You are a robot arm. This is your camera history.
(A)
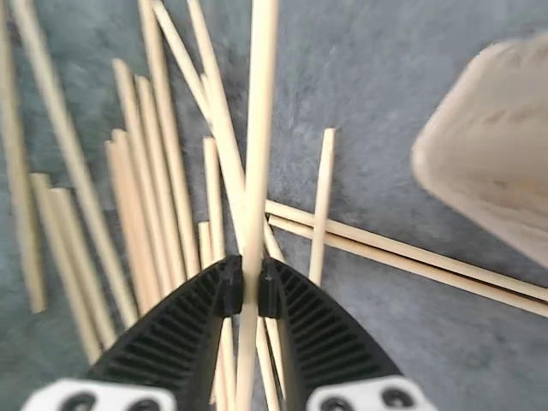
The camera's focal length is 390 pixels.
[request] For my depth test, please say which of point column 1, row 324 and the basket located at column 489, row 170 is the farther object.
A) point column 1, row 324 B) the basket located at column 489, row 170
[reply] A)
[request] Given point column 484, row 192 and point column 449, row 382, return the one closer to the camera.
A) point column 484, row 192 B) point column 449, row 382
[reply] A)
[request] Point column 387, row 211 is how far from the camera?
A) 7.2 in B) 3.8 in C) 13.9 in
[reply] A)
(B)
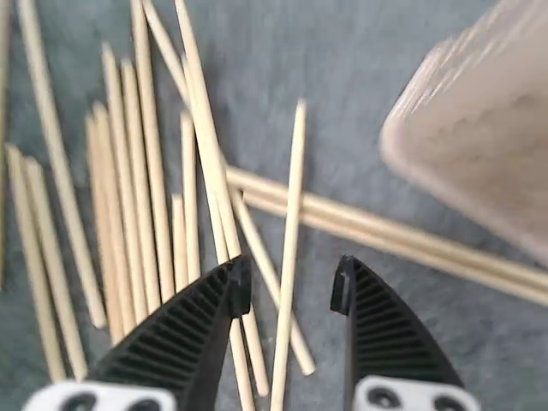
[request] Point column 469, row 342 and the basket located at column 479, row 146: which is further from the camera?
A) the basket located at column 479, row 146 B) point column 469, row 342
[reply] B)
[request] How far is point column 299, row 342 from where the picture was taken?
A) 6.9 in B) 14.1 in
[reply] A)
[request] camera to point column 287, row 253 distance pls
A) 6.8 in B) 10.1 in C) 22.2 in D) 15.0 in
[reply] A)
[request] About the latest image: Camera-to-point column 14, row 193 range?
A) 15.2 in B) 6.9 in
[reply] B)
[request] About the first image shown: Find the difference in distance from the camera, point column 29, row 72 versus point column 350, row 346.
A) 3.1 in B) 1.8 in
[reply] A)
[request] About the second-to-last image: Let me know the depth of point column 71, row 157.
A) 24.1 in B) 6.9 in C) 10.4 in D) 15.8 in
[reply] B)
